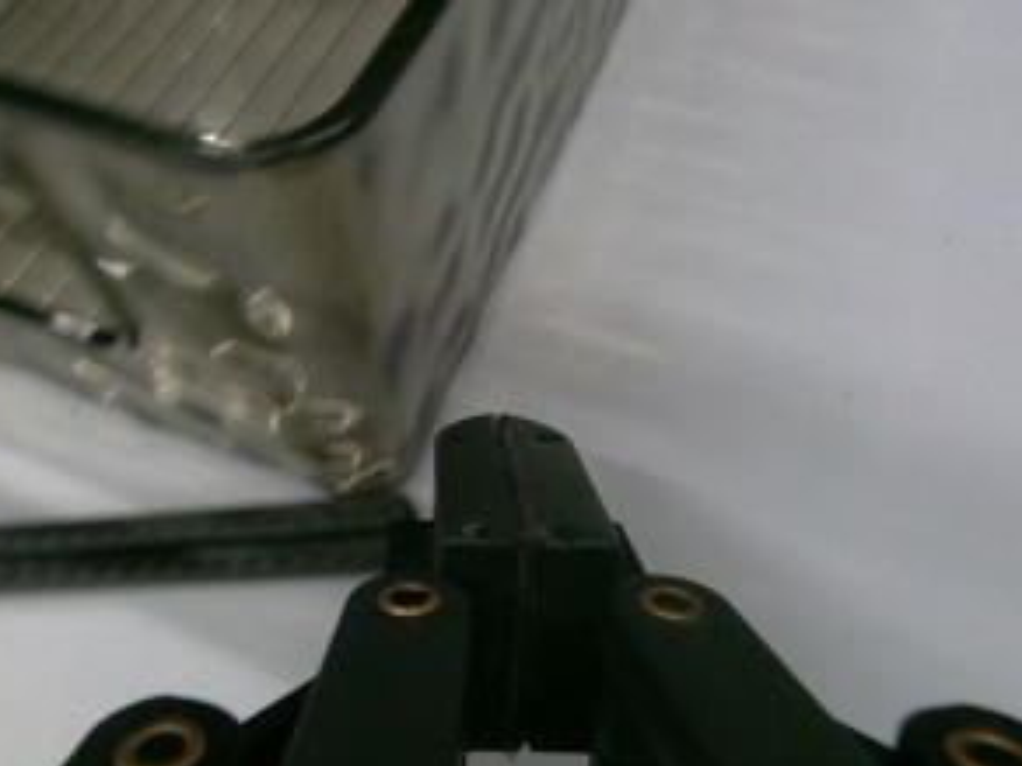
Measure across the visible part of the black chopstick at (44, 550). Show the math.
Actual size ≈ 1.0 cm
Edges: (43, 522), (46, 585)
Apparent size = √((46 - 43)² + (585 - 522)²) = 63 px
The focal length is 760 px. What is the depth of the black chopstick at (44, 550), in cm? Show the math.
Depth = focal length · actual size / apparent size = 760 · 1.0 / 63 = 12.1 cm
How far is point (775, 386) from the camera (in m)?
0.133
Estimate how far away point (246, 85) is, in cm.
17.7
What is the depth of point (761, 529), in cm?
12.1
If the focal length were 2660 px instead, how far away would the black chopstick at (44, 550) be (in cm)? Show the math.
Depth = focal length · actual size / apparent size = 2660 · 1.0 / 63 = 42.2 cm
